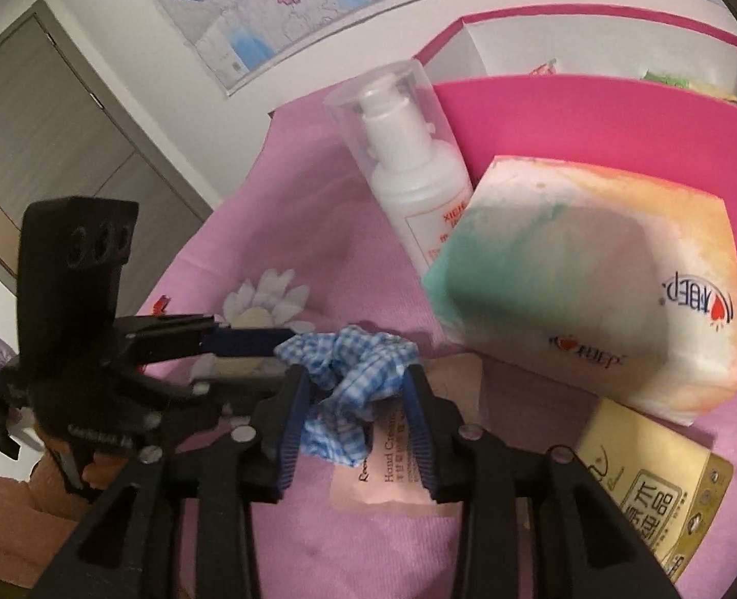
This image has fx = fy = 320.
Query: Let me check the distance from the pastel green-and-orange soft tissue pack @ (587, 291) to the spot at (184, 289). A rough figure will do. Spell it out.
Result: Thirty-nine centimetres.
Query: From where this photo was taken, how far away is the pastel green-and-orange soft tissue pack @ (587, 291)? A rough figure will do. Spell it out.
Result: Eight centimetres.
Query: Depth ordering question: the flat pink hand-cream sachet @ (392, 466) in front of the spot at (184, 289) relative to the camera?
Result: Yes.
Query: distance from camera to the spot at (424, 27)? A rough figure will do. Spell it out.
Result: Twenty-seven centimetres.
